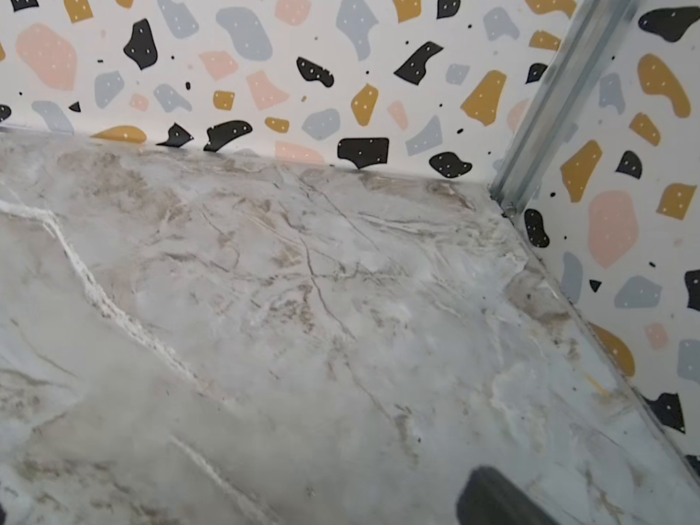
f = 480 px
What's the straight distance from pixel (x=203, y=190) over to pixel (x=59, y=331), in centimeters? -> Close to 17.8 cm.
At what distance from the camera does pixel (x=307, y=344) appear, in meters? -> Depth: 0.318 m.
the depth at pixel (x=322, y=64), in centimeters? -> 46.2 cm from the camera.
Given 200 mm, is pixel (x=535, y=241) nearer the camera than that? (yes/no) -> No.
